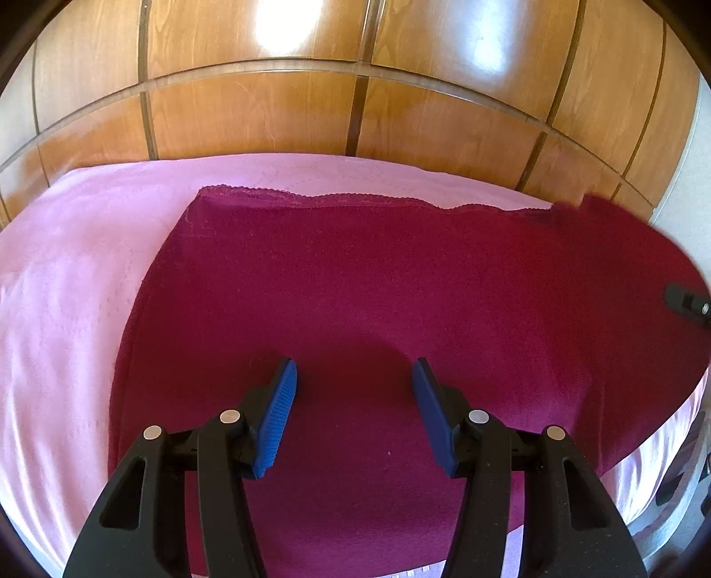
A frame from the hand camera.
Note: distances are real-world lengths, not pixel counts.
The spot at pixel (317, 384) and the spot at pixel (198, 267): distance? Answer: approx. 0.102 m
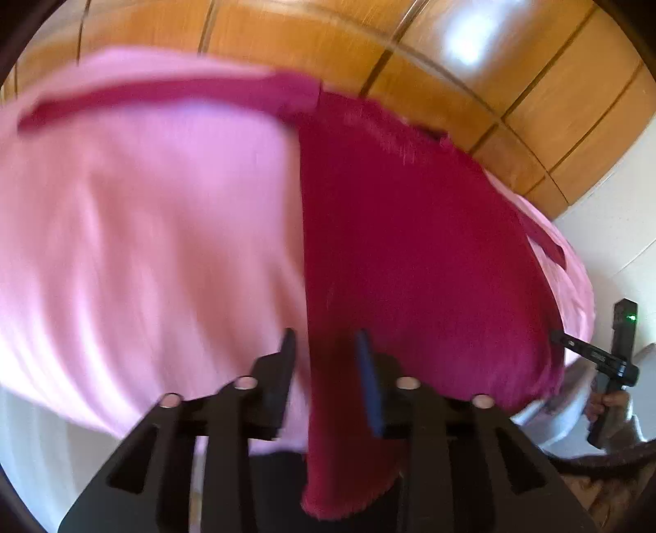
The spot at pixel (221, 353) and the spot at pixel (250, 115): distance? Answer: approx. 0.214 m
